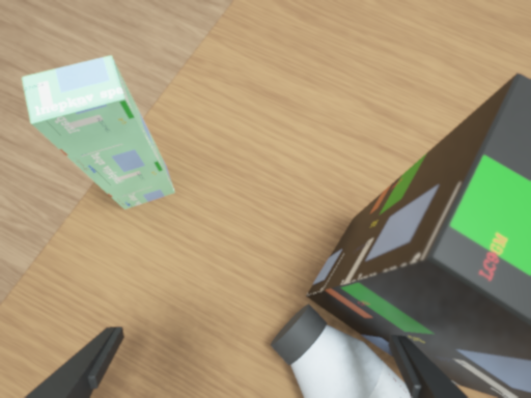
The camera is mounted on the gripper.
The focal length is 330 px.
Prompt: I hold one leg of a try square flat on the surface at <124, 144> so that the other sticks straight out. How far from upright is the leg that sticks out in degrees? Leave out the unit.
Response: 90

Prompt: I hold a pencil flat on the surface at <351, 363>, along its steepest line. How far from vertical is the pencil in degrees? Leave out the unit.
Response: 61

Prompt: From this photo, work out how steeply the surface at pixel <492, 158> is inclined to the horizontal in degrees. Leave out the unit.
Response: 0

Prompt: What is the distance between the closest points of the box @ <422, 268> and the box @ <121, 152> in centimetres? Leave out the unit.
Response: 10.8

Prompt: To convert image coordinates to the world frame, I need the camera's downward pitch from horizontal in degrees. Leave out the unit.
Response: 70

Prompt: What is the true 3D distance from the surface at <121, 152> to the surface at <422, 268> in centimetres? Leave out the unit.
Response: 13.7

